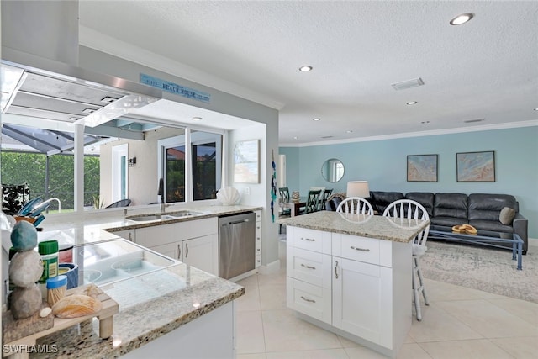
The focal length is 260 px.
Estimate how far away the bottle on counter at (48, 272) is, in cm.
76.5
